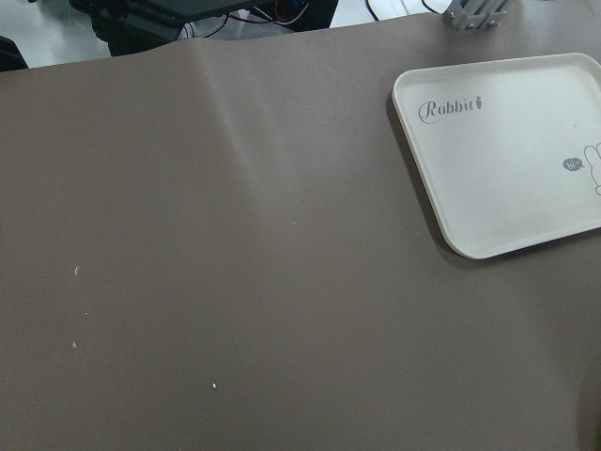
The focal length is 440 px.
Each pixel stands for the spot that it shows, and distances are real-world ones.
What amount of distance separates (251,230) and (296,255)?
0.048m

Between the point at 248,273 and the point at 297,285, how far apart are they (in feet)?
0.150

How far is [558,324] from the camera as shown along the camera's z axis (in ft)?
1.453

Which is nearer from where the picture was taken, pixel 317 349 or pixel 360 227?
pixel 317 349

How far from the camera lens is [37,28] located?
54.2cm

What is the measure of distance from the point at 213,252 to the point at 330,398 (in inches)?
6.41

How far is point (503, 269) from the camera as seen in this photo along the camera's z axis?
0.449 metres

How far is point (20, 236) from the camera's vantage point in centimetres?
36.2

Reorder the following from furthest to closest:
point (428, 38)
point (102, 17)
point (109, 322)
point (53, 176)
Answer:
point (428, 38), point (102, 17), point (53, 176), point (109, 322)

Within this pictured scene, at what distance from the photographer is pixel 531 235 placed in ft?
1.534

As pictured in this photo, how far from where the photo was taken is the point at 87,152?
39.7 centimetres

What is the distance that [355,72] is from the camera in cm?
48.8

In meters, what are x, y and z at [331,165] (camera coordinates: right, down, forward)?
(0.032, -0.063, 0.445)

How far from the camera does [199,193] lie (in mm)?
406

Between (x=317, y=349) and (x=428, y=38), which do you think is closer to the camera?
(x=317, y=349)

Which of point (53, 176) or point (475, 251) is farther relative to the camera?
point (475, 251)

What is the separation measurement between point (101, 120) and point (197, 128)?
0.087m

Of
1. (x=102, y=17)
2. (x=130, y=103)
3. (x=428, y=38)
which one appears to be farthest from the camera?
(x=428, y=38)

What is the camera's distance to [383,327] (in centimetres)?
40.3

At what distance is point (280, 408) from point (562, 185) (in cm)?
39.7

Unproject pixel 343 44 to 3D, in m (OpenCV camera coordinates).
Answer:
(0.048, -0.209, 0.497)

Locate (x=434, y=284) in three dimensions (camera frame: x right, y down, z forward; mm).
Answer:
(130, 55, 427)

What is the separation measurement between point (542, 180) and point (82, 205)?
1.569 feet
